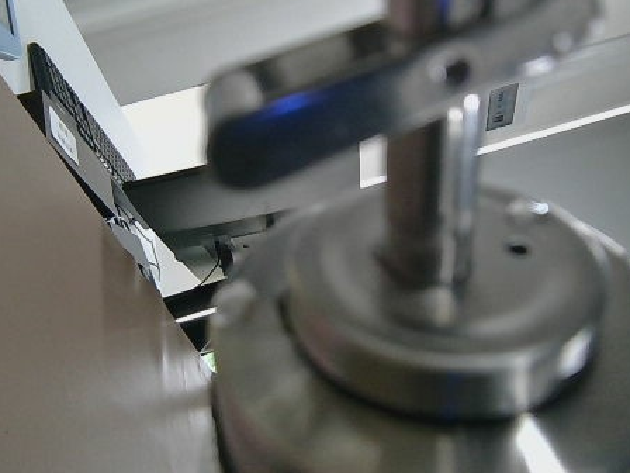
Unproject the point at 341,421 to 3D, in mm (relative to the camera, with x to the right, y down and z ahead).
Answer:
(5, 35, 124)

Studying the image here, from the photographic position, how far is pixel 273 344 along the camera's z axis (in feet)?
0.45

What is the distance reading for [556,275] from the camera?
0.443ft

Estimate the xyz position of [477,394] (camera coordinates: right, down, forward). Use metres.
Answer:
(0.030, 0.029, 0.118)

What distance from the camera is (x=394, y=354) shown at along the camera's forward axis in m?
0.12

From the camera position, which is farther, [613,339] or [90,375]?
[90,375]

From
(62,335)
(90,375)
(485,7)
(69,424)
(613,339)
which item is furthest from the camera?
(90,375)

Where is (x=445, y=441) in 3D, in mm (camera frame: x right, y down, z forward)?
(24, 37, 119)

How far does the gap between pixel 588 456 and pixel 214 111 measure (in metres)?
0.09

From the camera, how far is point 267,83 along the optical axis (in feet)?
0.35

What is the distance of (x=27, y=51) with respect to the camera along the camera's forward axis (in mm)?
1029

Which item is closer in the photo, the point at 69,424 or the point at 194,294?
the point at 69,424

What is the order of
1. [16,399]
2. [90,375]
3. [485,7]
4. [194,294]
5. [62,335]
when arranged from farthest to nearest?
[194,294], [90,375], [62,335], [16,399], [485,7]

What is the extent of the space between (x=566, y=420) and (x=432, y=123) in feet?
0.20

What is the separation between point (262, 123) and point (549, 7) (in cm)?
5.5

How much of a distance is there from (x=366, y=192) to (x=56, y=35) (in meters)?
1.21

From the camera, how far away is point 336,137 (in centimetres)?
10.9

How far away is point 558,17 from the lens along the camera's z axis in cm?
11.4

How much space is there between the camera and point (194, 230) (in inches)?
39.10

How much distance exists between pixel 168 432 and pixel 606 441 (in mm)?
797

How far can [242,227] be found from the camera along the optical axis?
1024 mm

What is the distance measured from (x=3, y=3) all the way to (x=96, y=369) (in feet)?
1.79
